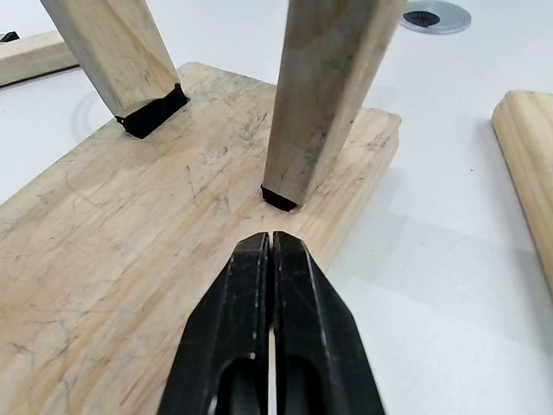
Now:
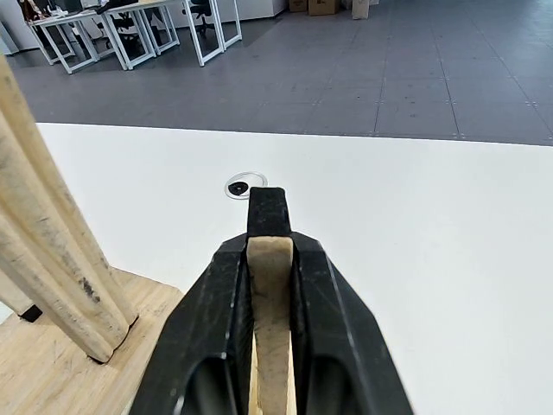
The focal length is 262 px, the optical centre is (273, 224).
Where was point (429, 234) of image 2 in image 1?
out of view
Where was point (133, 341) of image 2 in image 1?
[340, 184]
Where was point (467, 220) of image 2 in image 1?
out of view
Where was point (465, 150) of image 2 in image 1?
out of view
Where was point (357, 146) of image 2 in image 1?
out of view
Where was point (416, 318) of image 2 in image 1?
out of view
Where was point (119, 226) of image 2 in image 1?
[236, 46]
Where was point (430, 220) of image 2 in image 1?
out of view
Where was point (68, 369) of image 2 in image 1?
[225, 209]
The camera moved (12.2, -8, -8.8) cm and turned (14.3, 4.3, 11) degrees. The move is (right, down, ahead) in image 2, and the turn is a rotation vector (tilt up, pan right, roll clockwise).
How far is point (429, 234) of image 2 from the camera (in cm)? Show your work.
In image 1: out of view, so can't triangulate
Estimated depth ~ 25.5 cm
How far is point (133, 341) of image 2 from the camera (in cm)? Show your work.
In image 1: (340, 184)
Lens distortion: small
With the camera's turn undone = (340, 184) rotated by (-14.3, -4.3, -11) degrees = (316, 240)
Shift in x = 316 - 133 = 183 px
Pixels from centre = 316 - 273 = 43 px
Depth = (focal length * move right - pixels from centre * move ahead) / shift = (262 * 12.2 - 43 * (-8.8)) / 183 = (3196.4 - (-378.4)) / 183 = 3574.8 / 183 = 19.5 cm
